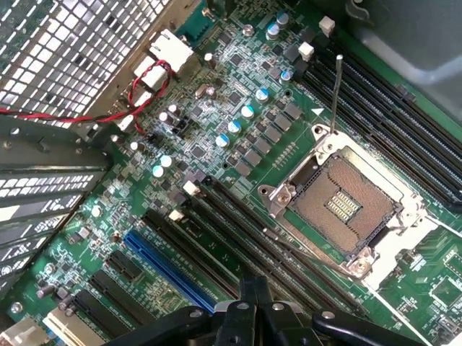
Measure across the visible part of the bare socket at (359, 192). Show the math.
Actual size ≈ 6.3 cm
Opposite edges: (323, 235), (383, 165)
Size in pixels = √((383 - 323)² + (235 - 165)²) = 92 px
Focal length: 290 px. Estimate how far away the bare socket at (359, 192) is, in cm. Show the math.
Depth = focal length · actual size / size in pixels = 290 · 6.3 / 92 = 19.9 cm
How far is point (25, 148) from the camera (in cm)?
14.2
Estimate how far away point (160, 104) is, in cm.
20.5
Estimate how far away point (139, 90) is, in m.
0.19
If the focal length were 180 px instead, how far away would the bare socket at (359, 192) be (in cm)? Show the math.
Depth = focal length · actual size / size in pixels = 180 · 6.3 / 92 = 12.3 cm
